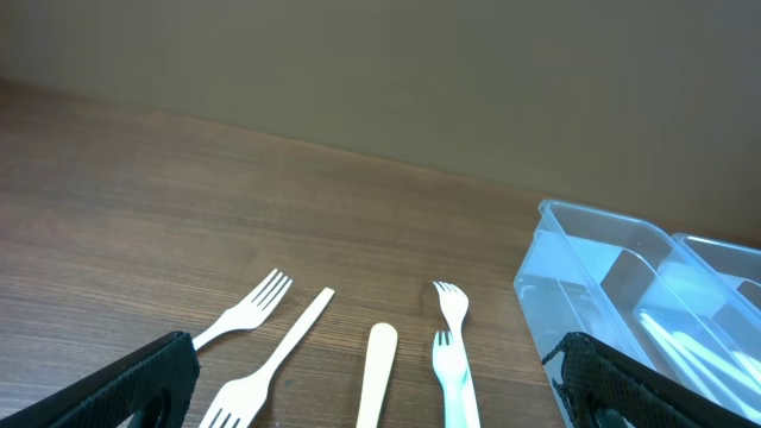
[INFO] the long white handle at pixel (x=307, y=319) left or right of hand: Left
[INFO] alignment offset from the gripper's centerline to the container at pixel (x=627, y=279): Right 0.261 metres / down 0.169 metres
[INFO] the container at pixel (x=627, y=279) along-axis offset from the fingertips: 0.265 metres
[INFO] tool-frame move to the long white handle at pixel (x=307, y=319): Left 0.059 metres / down 0.141 metres / forward 0.173 metres
